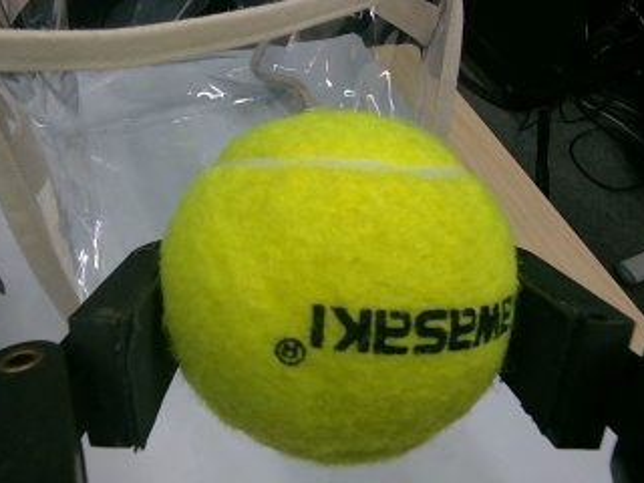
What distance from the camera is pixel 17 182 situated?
133 millimetres

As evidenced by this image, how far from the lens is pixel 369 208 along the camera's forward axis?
0.063 m

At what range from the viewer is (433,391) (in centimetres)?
6.4

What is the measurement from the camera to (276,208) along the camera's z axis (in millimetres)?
63

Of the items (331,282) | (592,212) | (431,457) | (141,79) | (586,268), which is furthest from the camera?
(592,212)

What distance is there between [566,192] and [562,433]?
4.976 feet

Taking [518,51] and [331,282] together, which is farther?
[518,51]

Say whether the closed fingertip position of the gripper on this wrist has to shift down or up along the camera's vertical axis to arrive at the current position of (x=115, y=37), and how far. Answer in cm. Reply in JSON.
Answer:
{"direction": "up", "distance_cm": 6.0}

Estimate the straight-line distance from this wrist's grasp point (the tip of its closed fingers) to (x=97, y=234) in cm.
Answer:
25.7

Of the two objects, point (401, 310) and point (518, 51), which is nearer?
point (401, 310)

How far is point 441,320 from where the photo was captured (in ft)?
0.207

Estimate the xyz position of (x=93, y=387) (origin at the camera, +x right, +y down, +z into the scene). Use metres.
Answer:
(-0.035, 0.023, 0.065)

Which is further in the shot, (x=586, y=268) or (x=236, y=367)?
(x=586, y=268)

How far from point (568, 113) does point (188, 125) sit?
5.303 feet

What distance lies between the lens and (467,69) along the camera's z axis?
1.591 meters

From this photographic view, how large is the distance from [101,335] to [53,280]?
13.4cm

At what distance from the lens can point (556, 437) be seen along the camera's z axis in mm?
76

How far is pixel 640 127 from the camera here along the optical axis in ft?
5.371

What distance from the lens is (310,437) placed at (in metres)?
0.066

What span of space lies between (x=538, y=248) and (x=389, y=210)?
1.341 feet

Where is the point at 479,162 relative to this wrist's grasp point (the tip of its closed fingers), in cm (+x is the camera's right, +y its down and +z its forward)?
(16.3, -8.9, 35.5)

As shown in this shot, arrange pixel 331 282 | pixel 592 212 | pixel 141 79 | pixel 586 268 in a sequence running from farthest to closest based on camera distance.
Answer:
pixel 592 212 → pixel 586 268 → pixel 141 79 → pixel 331 282

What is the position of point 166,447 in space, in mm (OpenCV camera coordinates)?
(-92, 122, 252)

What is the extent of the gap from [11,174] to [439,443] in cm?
28.3

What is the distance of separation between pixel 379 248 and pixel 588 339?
0.038m

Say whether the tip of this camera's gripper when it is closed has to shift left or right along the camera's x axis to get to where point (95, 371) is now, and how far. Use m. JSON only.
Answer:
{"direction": "left", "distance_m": 0.035}

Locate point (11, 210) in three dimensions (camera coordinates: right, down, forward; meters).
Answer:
(-0.104, -0.011, 0.139)
